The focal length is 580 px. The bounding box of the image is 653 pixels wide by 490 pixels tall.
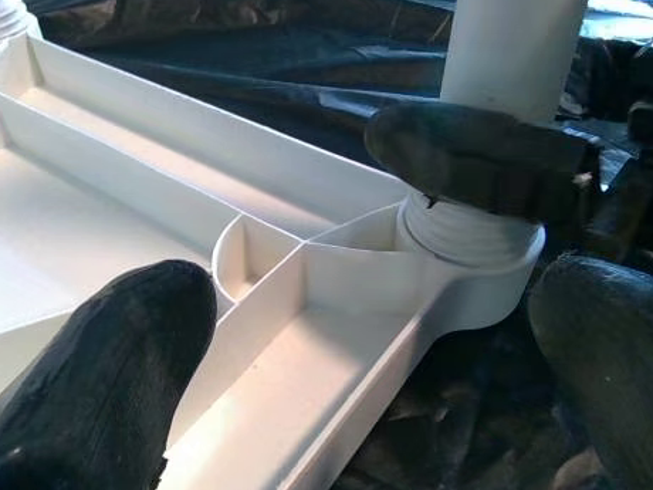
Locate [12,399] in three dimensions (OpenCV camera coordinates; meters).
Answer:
(-0.034, 0.017, 0.062)

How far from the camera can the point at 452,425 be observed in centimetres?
18.6

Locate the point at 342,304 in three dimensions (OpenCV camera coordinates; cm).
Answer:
(0.6, 2.1, 20.8)

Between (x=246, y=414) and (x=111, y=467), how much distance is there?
118 millimetres

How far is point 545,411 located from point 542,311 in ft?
0.342

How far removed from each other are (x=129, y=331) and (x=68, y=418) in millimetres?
15

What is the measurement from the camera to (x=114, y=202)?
0.848 ft

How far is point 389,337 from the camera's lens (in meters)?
0.200

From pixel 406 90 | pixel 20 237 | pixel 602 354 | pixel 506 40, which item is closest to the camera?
pixel 602 354

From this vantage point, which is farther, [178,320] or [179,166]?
[179,166]

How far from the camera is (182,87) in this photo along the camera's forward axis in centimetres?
32.6

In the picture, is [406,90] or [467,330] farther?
[406,90]

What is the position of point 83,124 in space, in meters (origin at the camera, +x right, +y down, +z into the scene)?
(-0.125, -0.062, 0.297)

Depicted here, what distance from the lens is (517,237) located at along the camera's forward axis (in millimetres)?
190

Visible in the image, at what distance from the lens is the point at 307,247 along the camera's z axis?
0.206m

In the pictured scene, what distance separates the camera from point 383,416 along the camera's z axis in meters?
0.189

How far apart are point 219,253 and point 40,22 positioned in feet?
0.932

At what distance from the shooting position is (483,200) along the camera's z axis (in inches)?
6.49

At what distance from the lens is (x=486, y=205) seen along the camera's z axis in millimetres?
165

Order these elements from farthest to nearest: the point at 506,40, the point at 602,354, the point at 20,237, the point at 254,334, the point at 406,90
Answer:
the point at 406,90
the point at 20,237
the point at 254,334
the point at 506,40
the point at 602,354

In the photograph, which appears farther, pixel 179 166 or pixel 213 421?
pixel 179 166

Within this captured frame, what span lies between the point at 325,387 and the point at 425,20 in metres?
0.276

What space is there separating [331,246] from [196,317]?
0.373ft
